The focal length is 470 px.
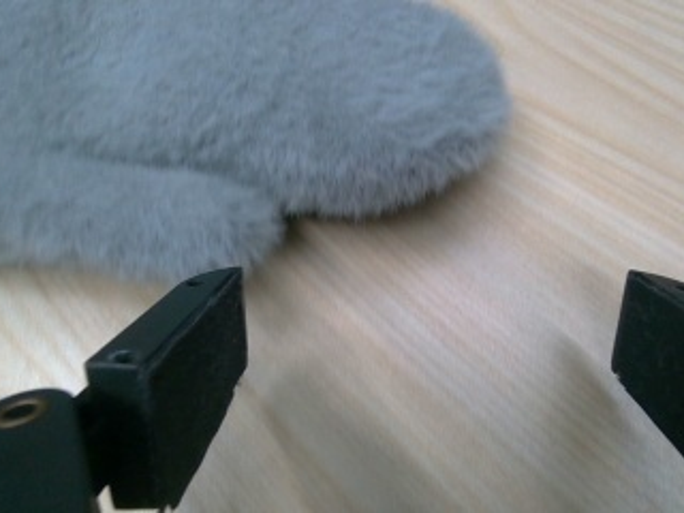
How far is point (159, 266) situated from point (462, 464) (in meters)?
0.08

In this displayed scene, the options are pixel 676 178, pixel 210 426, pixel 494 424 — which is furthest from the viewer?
pixel 676 178

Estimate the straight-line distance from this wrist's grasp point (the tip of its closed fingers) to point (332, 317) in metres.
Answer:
0.02

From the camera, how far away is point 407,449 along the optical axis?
4.05 inches

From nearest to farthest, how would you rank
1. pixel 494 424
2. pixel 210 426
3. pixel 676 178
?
pixel 210 426
pixel 494 424
pixel 676 178

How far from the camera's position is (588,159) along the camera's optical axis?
13.3 cm

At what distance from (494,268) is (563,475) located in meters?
0.05

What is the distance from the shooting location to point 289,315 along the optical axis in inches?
4.77

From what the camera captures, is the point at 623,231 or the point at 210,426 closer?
the point at 210,426

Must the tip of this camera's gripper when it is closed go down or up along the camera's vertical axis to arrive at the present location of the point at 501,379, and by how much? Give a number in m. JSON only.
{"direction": "down", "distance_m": 0.021}

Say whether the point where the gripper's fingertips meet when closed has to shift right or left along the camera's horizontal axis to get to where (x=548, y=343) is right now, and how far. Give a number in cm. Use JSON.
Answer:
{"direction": "right", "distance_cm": 3.2}

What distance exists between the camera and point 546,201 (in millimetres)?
128

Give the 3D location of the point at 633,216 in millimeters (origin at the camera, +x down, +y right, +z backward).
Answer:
(-11, 82, -123)

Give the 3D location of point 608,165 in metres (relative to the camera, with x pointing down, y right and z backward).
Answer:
(-0.027, 0.079, -0.131)

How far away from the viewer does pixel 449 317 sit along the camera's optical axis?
11.6 centimetres

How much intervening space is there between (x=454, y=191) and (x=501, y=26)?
76 millimetres

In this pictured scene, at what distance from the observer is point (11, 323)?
0.13 metres

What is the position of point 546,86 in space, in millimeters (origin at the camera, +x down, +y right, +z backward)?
(-56, 68, -148)

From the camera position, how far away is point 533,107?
0.14 m

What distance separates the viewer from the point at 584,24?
161mm

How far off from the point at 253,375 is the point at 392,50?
0.09 meters

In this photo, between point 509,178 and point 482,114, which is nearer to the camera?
point 482,114

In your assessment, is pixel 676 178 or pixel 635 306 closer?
pixel 635 306

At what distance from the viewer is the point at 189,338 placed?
7.2cm

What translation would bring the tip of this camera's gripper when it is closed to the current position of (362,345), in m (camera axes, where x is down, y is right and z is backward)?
(0.013, -0.014, -0.004)

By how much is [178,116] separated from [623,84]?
0.452 ft

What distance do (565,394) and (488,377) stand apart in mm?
18
